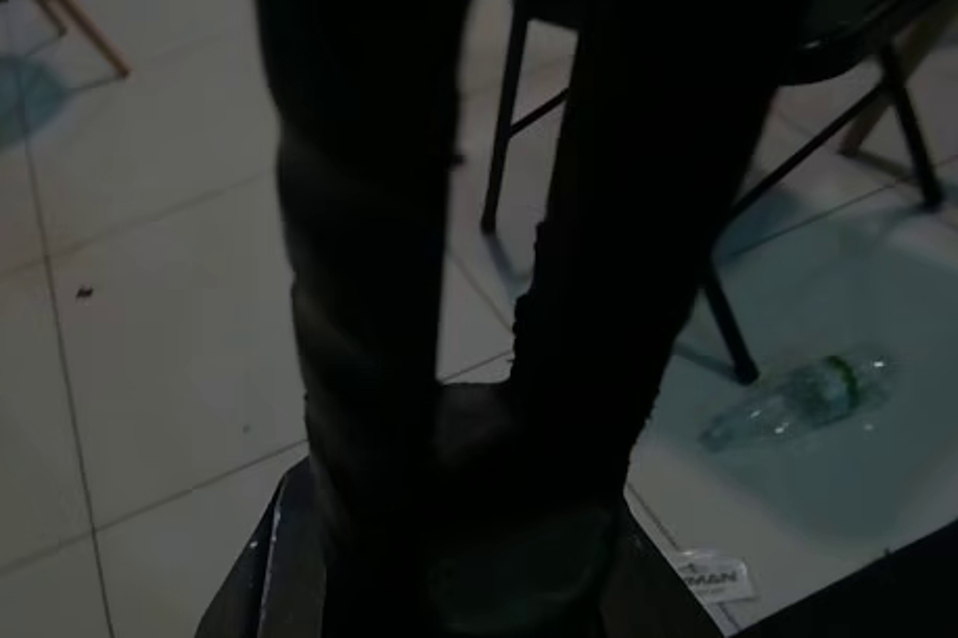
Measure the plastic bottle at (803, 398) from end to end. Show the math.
Actual size: about 21.7 cm
Endpoints: (702, 435), (893, 366)
Size in the image = sqrt((893 - 702)^2 + (435 - 366)^2) = 203 px
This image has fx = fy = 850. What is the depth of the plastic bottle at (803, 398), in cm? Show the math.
Depth = focal length * actual size / size in the image = 850 * 21.7 / 203 = 90.9 cm
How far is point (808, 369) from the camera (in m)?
0.895
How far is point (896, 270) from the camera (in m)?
0.978
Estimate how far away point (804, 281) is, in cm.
99.5
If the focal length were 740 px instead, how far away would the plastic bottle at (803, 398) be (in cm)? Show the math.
Depth = focal length * actual size / size in the image = 740 * 21.7 / 203 = 79.1 cm
